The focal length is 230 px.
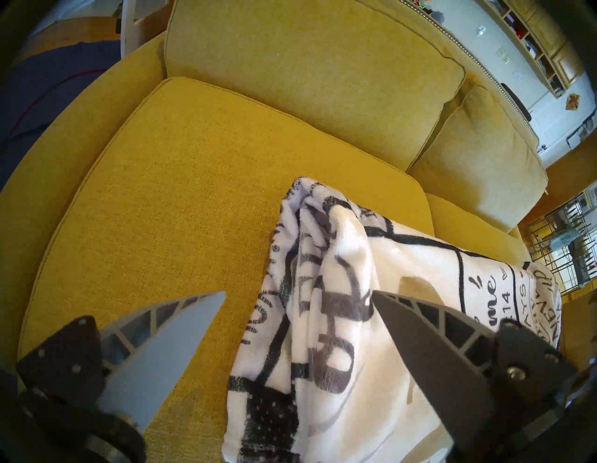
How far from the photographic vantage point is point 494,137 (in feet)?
1.723

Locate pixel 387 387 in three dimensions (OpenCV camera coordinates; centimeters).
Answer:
(7.4, 12.9, 17.2)

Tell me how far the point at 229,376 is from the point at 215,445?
0.201 feet

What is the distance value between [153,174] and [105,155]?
82mm

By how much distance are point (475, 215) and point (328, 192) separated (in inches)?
25.03

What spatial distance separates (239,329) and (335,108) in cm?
43.5

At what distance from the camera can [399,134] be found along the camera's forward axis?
0.502 metres

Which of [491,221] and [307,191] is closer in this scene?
[307,191]

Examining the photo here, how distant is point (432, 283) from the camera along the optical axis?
0.278 m

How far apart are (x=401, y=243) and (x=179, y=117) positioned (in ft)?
1.142

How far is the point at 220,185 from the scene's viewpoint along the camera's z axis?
269 mm

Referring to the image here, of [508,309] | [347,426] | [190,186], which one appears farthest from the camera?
[508,309]

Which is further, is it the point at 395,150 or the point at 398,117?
the point at 395,150

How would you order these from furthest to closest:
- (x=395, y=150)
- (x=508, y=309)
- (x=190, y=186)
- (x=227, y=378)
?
(x=395, y=150), (x=508, y=309), (x=190, y=186), (x=227, y=378)

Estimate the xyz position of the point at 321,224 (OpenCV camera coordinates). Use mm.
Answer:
(26, -8, 241)

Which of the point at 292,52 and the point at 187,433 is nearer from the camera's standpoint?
the point at 187,433

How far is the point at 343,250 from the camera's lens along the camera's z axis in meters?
0.186

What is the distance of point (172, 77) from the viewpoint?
34.9 centimetres

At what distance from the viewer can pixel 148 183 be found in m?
0.241

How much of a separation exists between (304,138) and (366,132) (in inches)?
7.08

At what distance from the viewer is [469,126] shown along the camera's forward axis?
1.709ft

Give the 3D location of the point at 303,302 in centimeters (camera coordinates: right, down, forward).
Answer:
(0.5, 6.3, 20.2)

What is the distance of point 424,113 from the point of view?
19.08 inches
